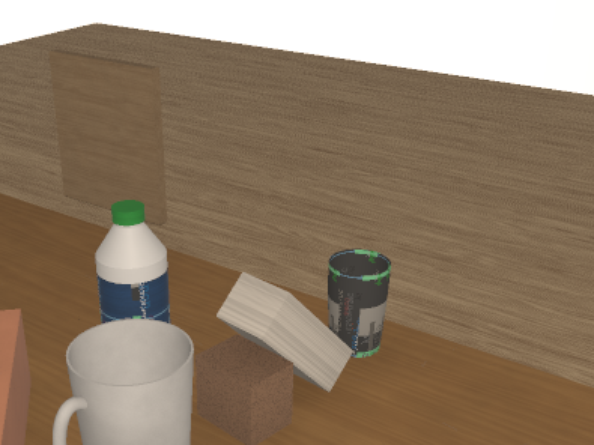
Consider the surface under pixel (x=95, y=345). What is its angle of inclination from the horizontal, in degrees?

roughly 87 deg

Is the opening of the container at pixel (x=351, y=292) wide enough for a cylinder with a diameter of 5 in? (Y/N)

N

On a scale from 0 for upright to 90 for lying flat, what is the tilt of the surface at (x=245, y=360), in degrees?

roughly 90 deg

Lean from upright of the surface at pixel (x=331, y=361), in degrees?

roughly 0 deg

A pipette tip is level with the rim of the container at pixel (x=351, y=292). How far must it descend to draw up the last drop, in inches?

roughly 3 in

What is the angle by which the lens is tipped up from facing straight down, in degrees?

roughly 67 deg

